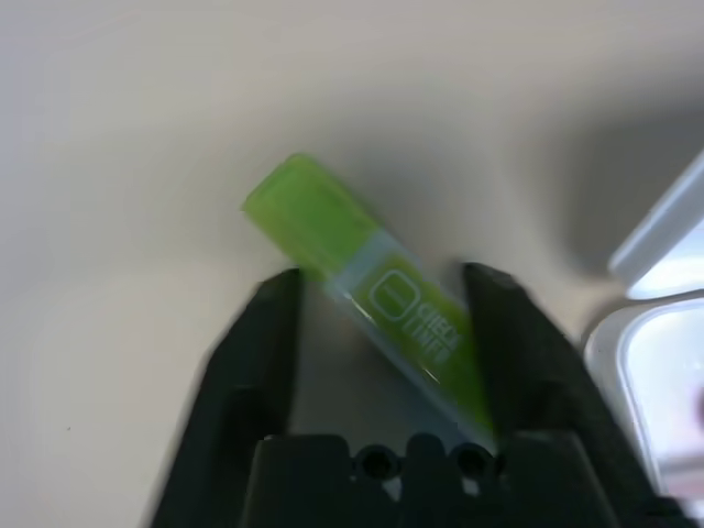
<question>Give me the width of the translucent bar, please. Answer in centimeters. Number only.</question>
<answer>2.2</answer>
<question>Give me the depth of the translucent bar. Answer in centimeters. Number only.</question>
<answer>11.9</answer>
<question>Okay, and how long is the translucent bar, in centimeters? Number only.</question>
<answer>8.4</answer>
